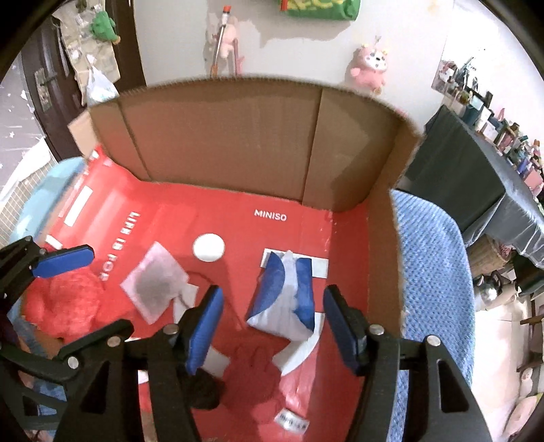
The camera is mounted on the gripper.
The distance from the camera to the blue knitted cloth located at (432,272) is 196 millimeters.
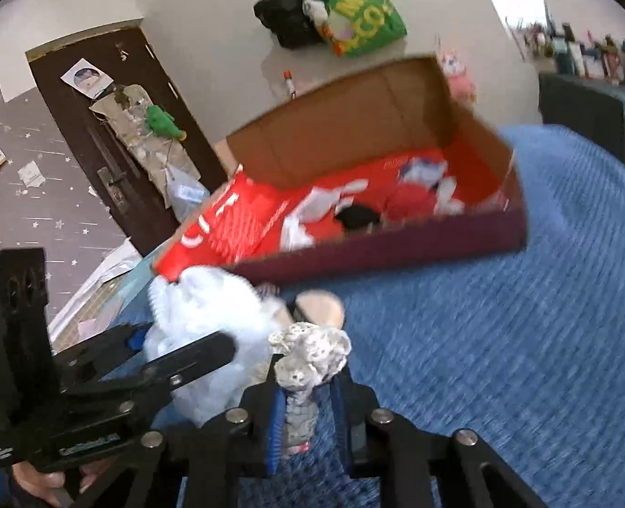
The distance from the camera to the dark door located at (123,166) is 1119 millimeters.
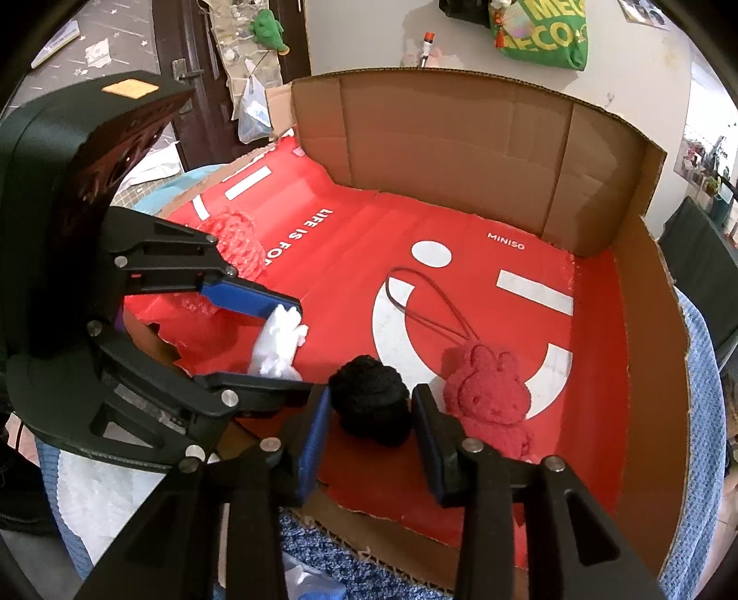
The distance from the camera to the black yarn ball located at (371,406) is 106 millimeters.
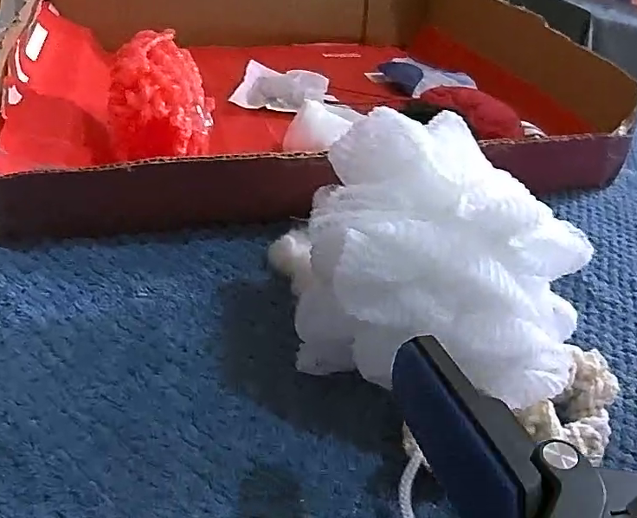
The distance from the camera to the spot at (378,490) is 145 millimeters.
